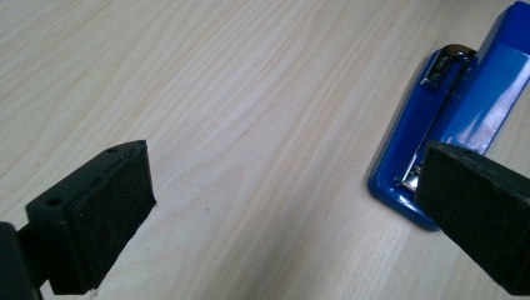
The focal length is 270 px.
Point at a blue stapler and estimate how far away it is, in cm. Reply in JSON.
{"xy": [471, 81], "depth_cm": 15.9}
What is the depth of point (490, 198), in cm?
6.6
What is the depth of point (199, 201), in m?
0.162
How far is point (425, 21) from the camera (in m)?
0.225
